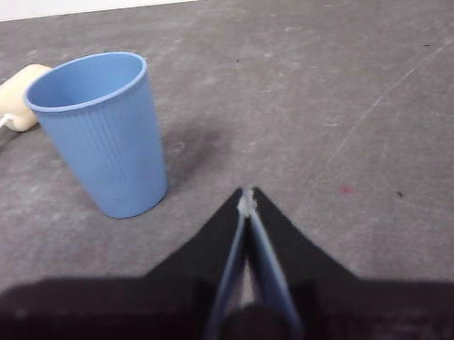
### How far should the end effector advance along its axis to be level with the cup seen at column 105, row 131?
approximately 0.128 m

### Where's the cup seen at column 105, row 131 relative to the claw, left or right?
left

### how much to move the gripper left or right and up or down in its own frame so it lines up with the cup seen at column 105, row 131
left: 0.090 m and down: 0.031 m

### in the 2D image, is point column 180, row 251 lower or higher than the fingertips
lower

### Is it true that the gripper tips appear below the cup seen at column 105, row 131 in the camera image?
yes

